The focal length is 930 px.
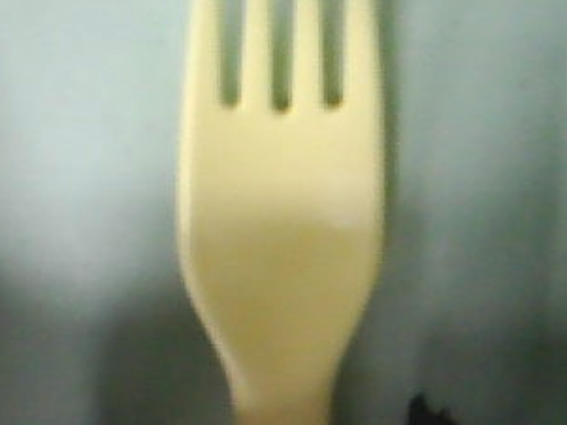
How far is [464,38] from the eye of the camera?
0.114m

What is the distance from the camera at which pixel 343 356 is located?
0.404ft

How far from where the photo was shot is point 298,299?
4.51 inches

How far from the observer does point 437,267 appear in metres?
0.120

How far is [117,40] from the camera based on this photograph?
0.379 feet

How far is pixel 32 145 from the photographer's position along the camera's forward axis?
11.9cm

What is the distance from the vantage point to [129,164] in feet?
0.390

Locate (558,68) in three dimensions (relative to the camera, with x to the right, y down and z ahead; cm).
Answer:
(3.3, -1.7, 11.4)

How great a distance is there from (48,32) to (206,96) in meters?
0.022

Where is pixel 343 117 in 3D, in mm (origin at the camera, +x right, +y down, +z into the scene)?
(7, -11, 111)

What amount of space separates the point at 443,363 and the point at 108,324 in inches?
1.77

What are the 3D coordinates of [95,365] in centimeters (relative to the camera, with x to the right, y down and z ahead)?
(-2.6, 2.1, 12.5)

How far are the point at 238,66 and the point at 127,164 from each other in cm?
1.9

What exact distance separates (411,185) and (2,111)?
0.173 ft

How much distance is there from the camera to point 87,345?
4.89 inches

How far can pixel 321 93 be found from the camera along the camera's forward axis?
11.1 cm

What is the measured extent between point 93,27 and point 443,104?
4.4cm

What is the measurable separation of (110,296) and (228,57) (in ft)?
0.116
